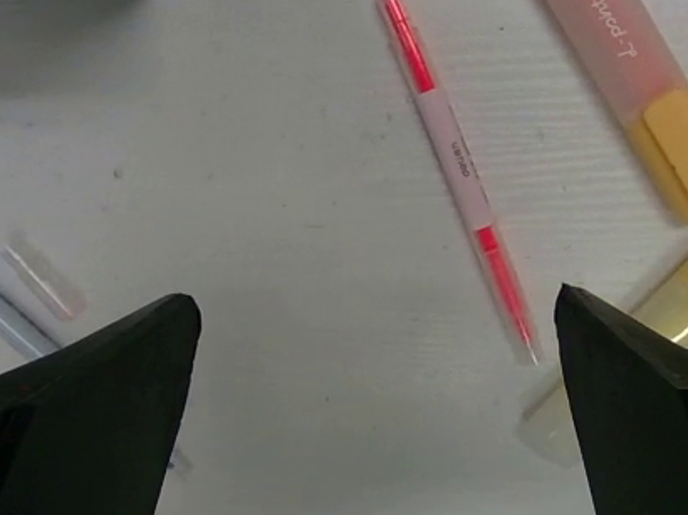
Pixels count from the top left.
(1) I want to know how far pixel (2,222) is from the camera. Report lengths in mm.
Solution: I'd say 246 mm.
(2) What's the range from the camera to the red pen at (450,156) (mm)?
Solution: That's 217 mm.
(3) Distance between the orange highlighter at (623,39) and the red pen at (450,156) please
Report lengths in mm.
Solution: It comes to 65 mm.
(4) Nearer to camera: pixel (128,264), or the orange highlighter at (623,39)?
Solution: The nearer one is the orange highlighter at (623,39).
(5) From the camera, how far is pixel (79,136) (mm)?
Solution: Estimated at 234 mm.
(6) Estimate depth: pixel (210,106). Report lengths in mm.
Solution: 225 mm or so.
